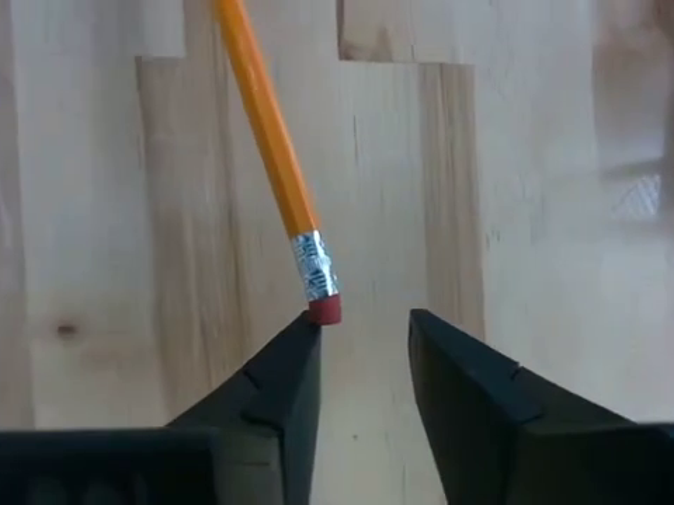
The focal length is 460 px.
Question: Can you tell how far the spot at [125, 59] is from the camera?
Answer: About 119 millimetres.

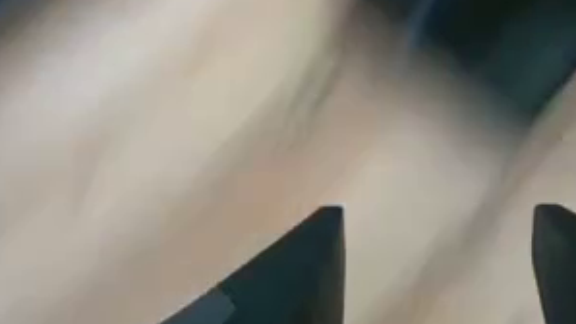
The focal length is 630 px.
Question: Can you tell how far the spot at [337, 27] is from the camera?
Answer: About 296 millimetres.

